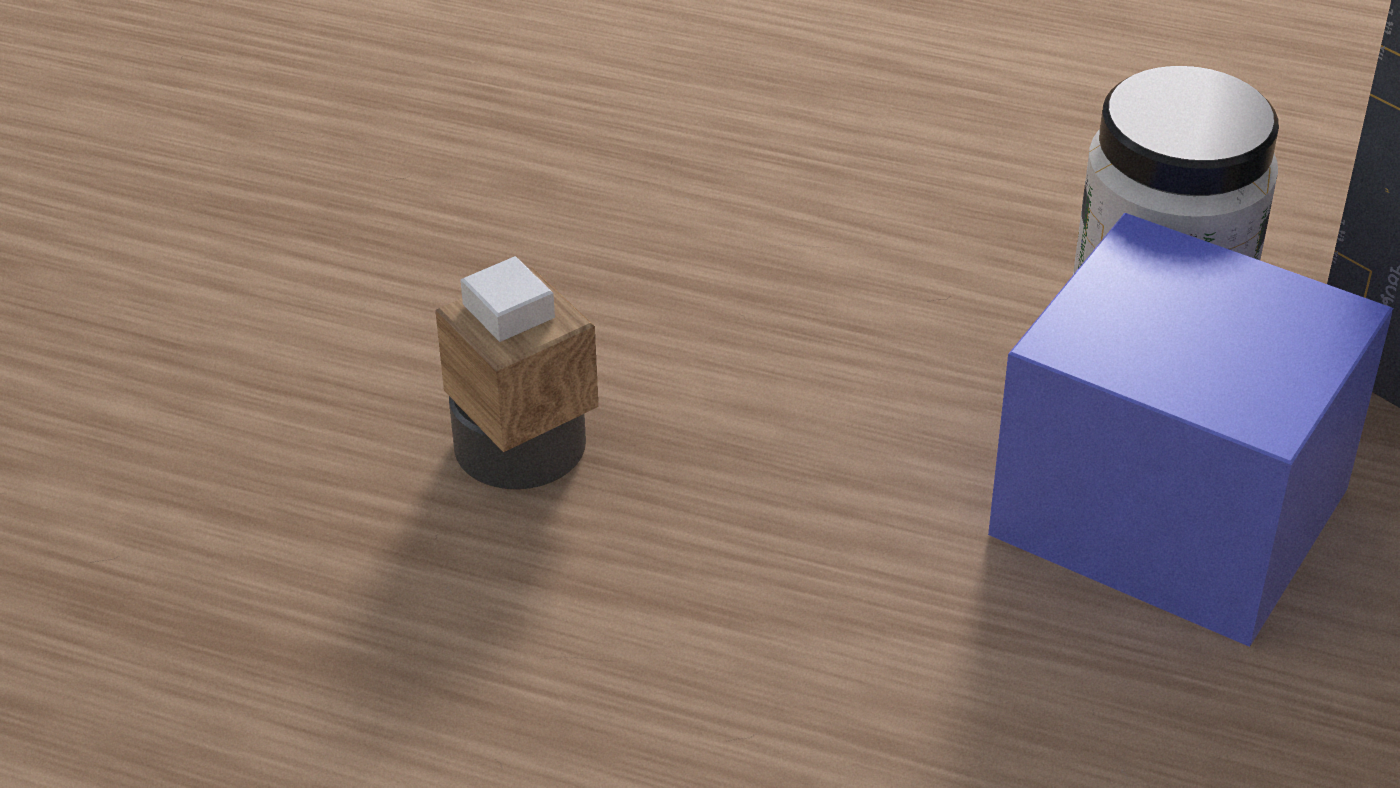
The point at x=1224, y=475 sits 71cm from the camera.
The vector from the block located at x=507, y=298 to the box located at x=1184, y=423 has a length of 22cm.
The box located at x=1184, y=423 has a depth from the camera of 70cm.
The distance between the camera and the block located at x=507, y=298 comes out to 76cm.
The point at x=470, y=351 and the point at x=1123, y=582 are 23cm apart.
The camera is separated from the point at x=470, y=351 by 76cm.
